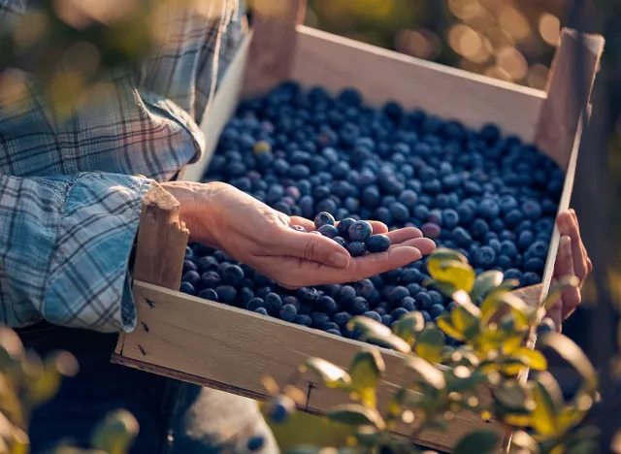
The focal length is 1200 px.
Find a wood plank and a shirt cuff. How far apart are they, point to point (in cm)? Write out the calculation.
Wood plank: at (249, 354), depth ≈ 88.1 cm
Shirt cuff: at (95, 254), depth ≈ 85.3 cm
Offset in the image plane ≈ 13.1 cm
Depth offset = 88.1 − 85.3 = 2.8 cm
Straight-line distance = √(offset in the image plane² + depth offset²) = √(13.1² + 2.8²) = 13.4 cm
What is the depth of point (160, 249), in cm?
85.6
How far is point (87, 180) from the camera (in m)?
0.898
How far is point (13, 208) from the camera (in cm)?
86.2
